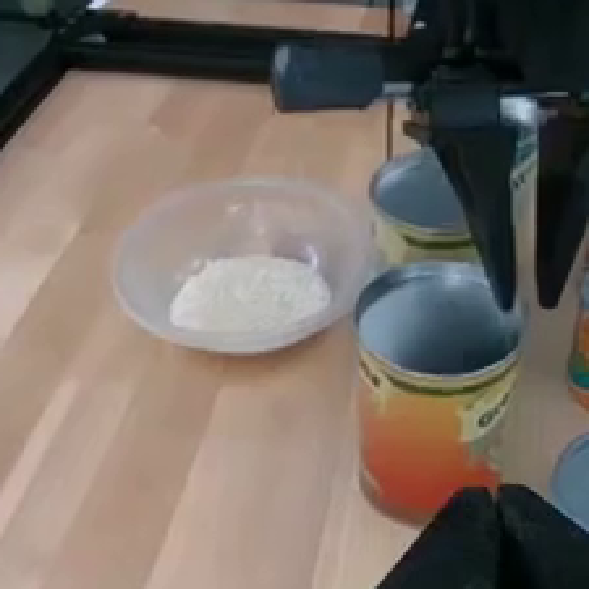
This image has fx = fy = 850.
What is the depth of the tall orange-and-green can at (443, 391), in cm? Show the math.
True size ≈ 5.9 cm
Endpoints: (359, 391), (511, 391)
Size in pixels = 511 - 359 = 152 px
Distance = focal length * true size / size in pixels = 850 * 5.9 / 152 = 33.0 cm
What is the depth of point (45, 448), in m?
0.462
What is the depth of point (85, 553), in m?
0.417
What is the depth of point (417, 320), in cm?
33.9
